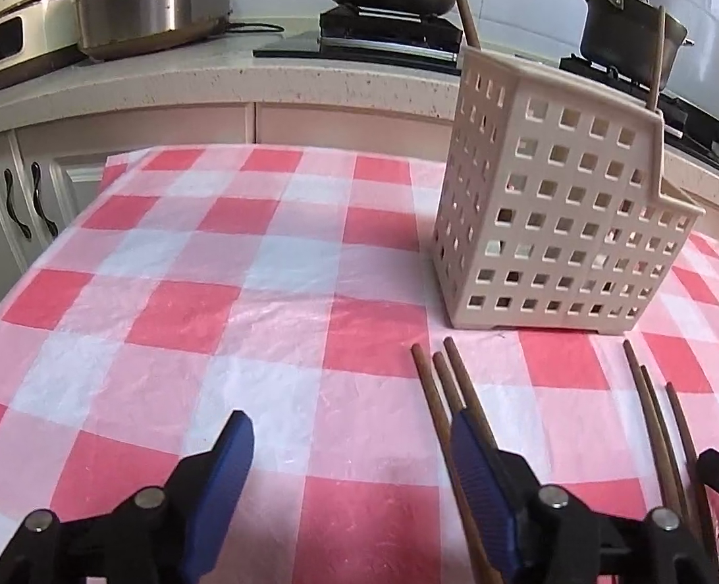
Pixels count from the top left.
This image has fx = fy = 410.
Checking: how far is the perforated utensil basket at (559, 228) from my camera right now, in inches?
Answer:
7.4 in.
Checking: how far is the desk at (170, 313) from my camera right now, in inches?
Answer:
8.7 in.
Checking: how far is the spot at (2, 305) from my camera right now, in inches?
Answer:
8.2 in.
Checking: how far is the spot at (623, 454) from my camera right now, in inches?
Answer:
6.7 in.
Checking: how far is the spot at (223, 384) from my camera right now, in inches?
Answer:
7.4 in.
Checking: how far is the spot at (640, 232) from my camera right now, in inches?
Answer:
7.3 in.
